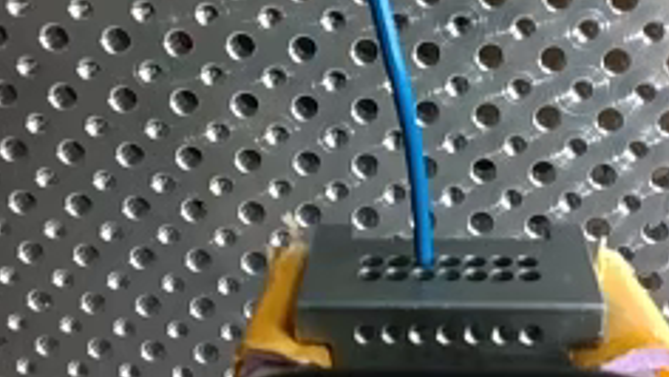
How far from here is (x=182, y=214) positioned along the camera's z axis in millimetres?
308

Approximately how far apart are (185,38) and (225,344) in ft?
0.381

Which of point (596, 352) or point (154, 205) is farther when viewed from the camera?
point (154, 205)

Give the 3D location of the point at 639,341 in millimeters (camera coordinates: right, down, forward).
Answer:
(41, 21, 112)

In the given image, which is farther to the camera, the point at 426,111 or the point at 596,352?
the point at 426,111

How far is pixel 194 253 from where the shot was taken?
1.041 feet

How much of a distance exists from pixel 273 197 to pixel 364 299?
187 mm

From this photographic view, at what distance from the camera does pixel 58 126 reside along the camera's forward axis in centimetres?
30.1

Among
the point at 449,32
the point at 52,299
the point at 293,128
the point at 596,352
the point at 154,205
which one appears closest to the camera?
the point at 596,352

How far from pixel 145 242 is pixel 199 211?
0.023 meters

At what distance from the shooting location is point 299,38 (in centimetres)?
27.5

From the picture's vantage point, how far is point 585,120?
0.888 ft

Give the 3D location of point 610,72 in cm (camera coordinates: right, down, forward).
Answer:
(8.8, -3.7, 26.4)

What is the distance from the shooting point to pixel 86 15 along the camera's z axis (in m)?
0.283

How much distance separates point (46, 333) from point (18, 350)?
0.015 m

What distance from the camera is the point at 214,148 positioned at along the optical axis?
29.5 cm

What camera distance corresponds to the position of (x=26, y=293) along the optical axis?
332 mm

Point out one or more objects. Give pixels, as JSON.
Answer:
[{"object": "thin blue cable", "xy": [389, 35]}]
